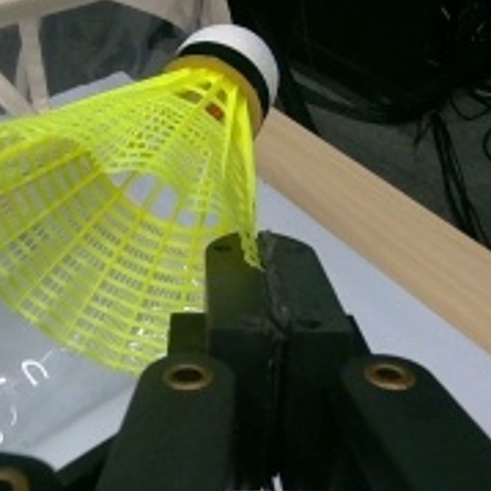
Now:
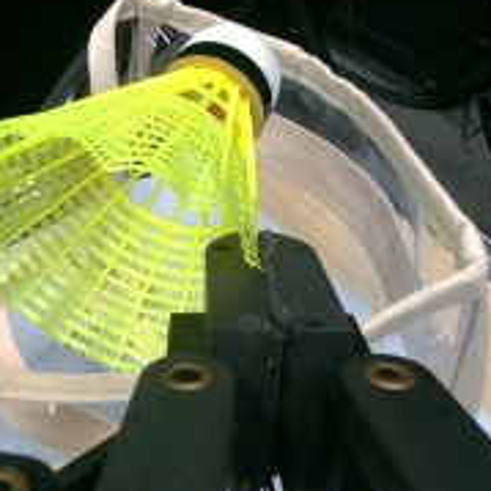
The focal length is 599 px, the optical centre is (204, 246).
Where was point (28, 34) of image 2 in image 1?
hidden
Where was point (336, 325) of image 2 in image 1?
on the gripper
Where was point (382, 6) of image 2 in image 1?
[339, 31]
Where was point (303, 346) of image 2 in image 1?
on the gripper
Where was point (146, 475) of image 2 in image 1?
on the gripper
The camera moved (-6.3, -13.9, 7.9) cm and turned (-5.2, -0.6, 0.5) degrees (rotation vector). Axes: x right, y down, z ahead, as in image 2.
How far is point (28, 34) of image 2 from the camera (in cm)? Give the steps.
In image 1: hidden, so can't triangulate
Estimated depth: about 105.7 cm
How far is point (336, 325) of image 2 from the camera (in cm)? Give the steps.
In image 1: it moves with the camera, so can't triangulate
Estimated depth: about 8.1 cm
